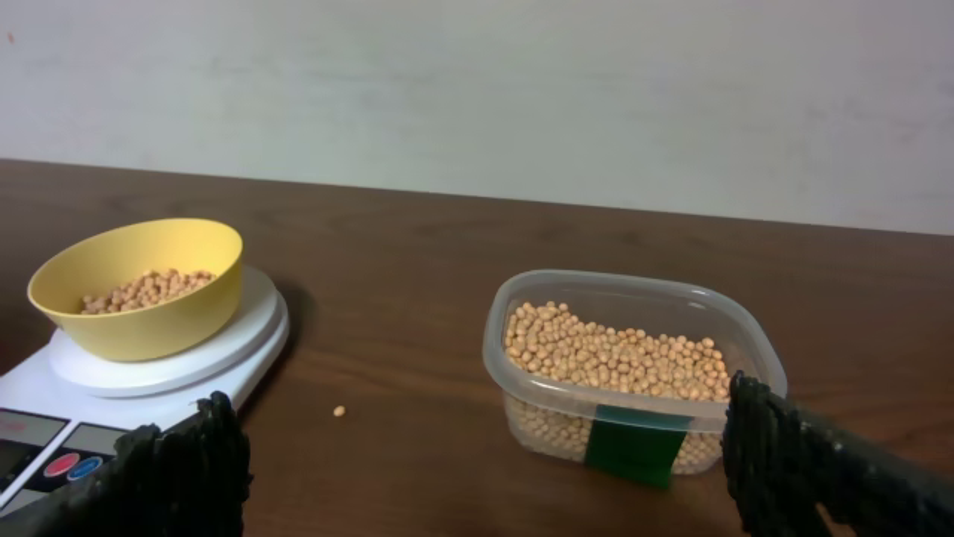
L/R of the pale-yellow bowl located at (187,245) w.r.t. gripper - left
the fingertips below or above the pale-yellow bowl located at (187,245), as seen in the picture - below
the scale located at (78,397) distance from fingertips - 0.311m
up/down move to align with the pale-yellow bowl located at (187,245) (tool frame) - 0.063m down
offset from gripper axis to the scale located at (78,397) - 0.239m left, 0.122m down
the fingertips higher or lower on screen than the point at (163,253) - lower
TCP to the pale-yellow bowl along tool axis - 0.258m
